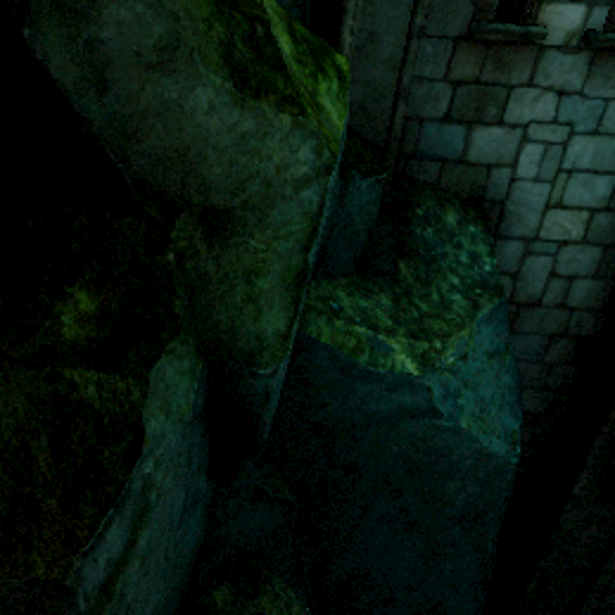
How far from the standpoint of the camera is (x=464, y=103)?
21.9ft

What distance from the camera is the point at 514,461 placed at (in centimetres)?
633

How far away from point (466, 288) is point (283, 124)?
311cm

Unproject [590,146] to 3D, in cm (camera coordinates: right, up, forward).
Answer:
(236, 134, 696)

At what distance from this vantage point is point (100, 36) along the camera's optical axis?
3575 mm

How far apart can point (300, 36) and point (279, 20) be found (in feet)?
0.76

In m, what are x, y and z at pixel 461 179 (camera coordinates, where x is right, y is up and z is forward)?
(1.31, 1.10, 7.02)

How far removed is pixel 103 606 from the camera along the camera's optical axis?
322cm

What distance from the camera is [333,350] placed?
5.65 m

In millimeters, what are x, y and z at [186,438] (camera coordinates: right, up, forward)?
(-620, -659, 3700)

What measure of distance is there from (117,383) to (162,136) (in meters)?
1.27

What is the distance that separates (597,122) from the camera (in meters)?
6.84

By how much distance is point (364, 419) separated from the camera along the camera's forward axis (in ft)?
19.3

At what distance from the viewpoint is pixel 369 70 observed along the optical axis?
5889 mm

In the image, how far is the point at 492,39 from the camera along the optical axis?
638 centimetres

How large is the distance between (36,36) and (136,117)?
1.95 feet
